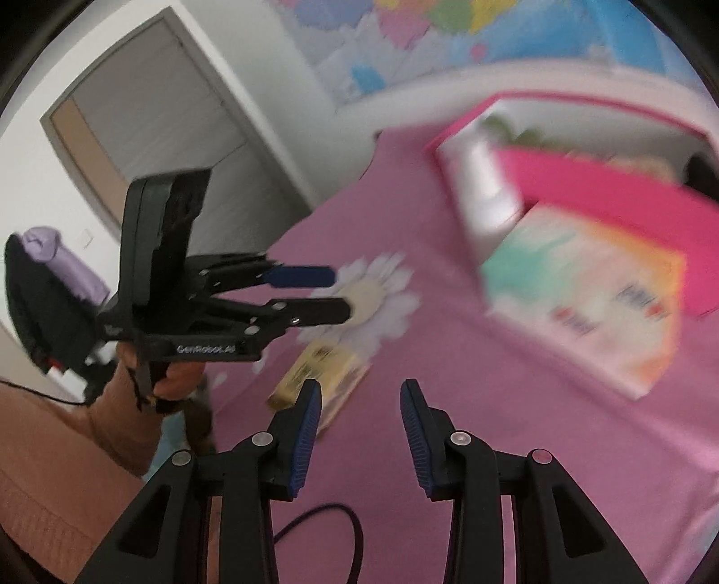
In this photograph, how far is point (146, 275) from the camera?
0.383ft

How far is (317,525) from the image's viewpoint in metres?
0.148

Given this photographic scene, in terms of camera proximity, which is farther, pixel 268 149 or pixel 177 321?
pixel 268 149

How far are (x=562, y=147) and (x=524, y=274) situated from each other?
0.606 feet

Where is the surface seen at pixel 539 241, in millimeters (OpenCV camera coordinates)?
(107, -45, 138)

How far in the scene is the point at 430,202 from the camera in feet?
1.079

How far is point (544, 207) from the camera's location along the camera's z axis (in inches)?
6.20

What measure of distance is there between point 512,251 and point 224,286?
207mm

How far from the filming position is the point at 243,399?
26.2 cm

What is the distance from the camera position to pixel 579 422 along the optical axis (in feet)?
0.371

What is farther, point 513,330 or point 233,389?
point 233,389

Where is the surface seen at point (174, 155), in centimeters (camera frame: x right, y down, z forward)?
(-90.8, -78.2, 95.0)

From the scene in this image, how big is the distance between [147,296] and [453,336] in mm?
205

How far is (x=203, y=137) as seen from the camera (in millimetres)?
984

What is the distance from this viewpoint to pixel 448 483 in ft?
0.213

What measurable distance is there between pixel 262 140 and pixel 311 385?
1.446 m

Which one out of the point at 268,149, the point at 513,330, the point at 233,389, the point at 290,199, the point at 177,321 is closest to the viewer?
the point at 177,321
